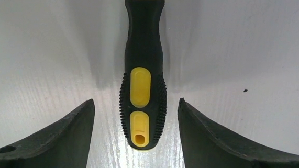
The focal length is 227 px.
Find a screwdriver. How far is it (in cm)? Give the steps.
Position in the image: (143, 84)
Opposite edges: (125, 51), (162, 51)
Apparent size = 162 - 125 = 37 px
Real size ~ 2.1 cm
Distance = focal length * real size / apparent size = 227 * 2.1 / 37 = 12.9 cm
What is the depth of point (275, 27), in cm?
13.6
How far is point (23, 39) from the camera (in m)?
0.14
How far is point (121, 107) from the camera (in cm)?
14.2
